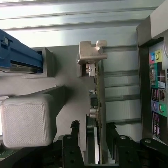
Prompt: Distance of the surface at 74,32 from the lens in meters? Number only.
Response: 0.218

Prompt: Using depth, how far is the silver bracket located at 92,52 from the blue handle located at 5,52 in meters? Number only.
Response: 0.058

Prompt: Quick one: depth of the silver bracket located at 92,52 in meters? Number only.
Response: 0.095

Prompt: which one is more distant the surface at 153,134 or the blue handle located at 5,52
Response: surface at 153,134

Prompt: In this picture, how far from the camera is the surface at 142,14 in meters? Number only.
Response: 0.217

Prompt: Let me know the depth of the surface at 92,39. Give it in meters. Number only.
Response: 0.219

